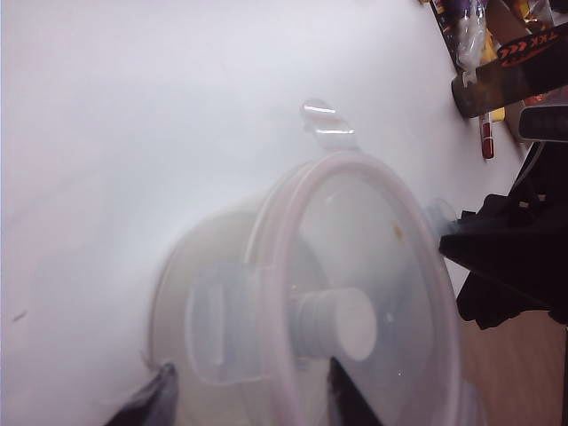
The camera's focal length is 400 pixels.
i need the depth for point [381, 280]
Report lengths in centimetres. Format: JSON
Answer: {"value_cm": 25.2}
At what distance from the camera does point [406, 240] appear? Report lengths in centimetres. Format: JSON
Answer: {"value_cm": 24.8}
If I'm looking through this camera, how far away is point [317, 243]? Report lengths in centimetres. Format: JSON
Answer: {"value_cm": 25.5}
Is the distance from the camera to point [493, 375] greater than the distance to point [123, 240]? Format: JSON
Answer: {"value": true}
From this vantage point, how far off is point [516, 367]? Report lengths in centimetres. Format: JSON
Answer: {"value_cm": 276.9}
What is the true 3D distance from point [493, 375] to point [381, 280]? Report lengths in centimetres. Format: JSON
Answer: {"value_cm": 261.8}
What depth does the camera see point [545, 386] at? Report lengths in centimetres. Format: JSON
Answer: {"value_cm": 318.0}
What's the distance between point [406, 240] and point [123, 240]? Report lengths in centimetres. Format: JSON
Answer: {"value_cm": 16.1}
